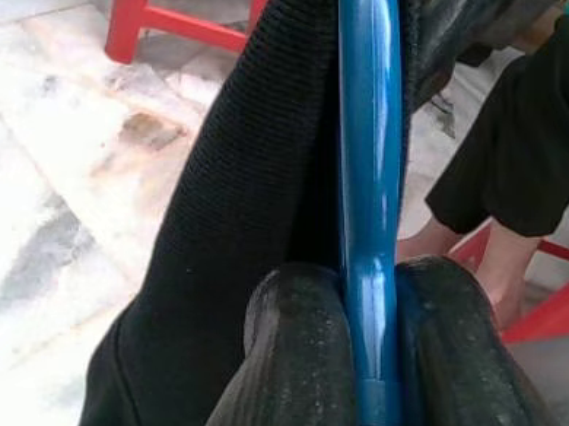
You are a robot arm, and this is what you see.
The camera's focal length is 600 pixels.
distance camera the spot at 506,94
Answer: About 76 cm from the camera.
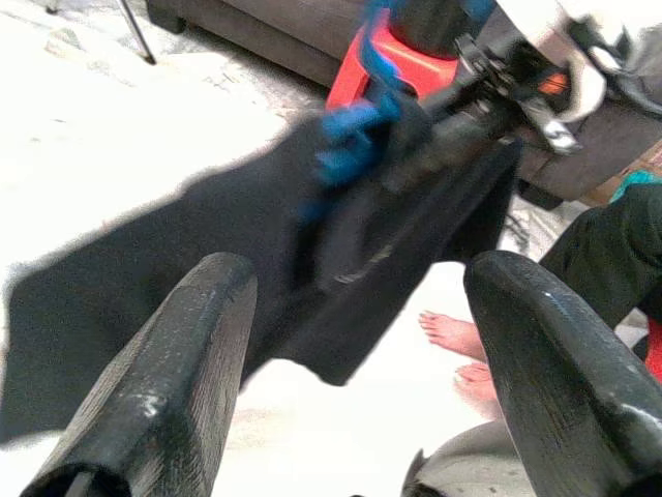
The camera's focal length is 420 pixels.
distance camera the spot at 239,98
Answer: About 139 cm from the camera.
